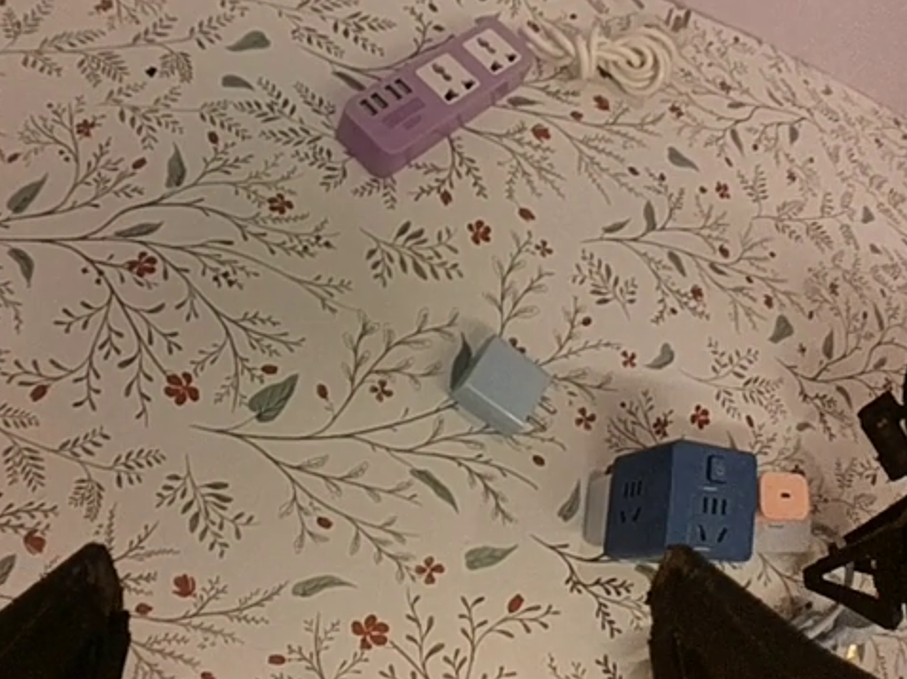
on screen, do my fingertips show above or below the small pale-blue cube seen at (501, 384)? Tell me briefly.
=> The fingertips appear below the small pale-blue cube seen at (501, 384) in the photo.
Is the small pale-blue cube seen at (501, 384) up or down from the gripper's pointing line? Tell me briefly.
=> You'd move down.
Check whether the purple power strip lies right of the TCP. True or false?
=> True
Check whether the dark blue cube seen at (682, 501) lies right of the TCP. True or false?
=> True
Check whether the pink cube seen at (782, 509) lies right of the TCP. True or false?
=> True
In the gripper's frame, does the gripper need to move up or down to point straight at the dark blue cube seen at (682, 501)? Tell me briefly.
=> It's down in the gripper's frame.
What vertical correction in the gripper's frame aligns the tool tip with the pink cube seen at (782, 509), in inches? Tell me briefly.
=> Move the gripper 6.7 inches down.
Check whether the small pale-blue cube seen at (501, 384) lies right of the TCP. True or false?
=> True
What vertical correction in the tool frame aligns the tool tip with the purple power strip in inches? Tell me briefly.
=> Around 0.3 inches up, I think.
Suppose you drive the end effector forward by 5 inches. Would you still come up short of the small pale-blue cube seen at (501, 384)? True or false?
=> True
